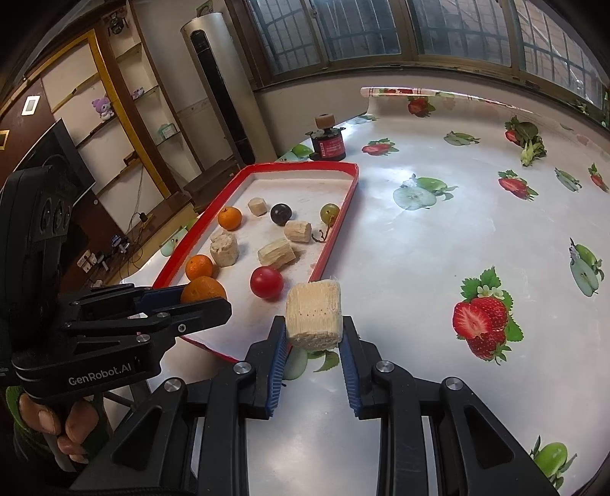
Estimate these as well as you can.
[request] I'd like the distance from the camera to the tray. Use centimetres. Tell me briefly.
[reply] Somewhere near 35.5 centimetres.
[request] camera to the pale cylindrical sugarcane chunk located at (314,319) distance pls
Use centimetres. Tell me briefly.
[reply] Close to 10.7 centimetres.
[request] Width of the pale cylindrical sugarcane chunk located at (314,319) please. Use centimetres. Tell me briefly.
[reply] 2.7 centimetres, roughly.
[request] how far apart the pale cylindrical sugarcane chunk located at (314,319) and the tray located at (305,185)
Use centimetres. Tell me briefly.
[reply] Approximately 28.9 centimetres.
